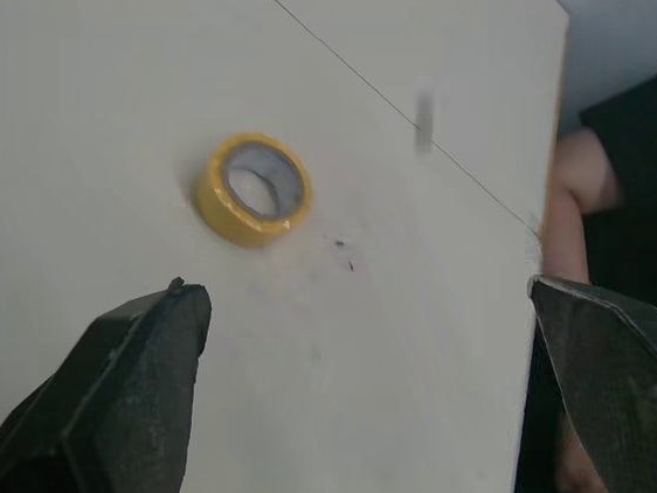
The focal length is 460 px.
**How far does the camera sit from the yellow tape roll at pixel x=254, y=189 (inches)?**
about 7.7 inches

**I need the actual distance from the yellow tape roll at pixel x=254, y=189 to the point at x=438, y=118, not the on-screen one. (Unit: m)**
about 0.180 metres

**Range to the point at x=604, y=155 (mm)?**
about 484 millimetres

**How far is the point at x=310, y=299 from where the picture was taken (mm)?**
about 206 millimetres

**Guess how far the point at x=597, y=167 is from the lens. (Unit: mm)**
about 488 millimetres

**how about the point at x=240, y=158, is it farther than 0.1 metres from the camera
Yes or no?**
yes

